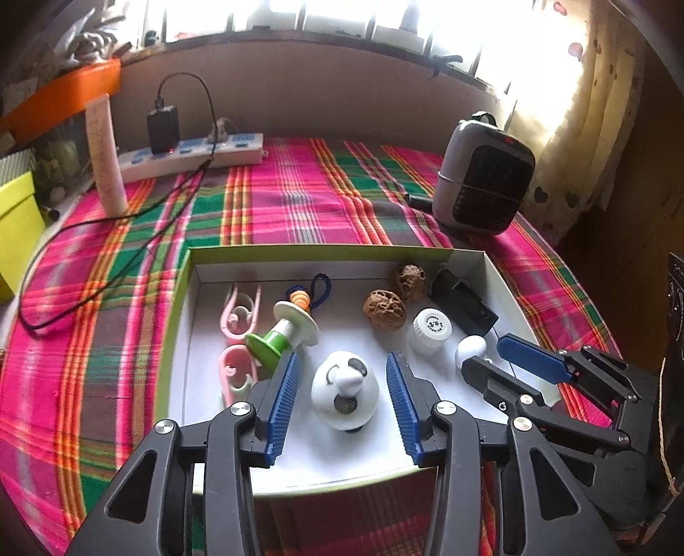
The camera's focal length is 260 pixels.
How far is the shallow white box at pixel (492, 273) located from the white bottle at pixel (431, 330) (inches)?
roughly 4in
How far is the spot at pixel (486, 403) located from the white power strip at pixel (193, 154) (inches)?
roughly 17in
How far is the spot at pixel (539, 216) located from the spot at pixel (234, 408) (inches)?
roughly 34in
How far is the spot at pixel (363, 188) located from the spot at pixel (133, 281) (inches)?
roughly 11in
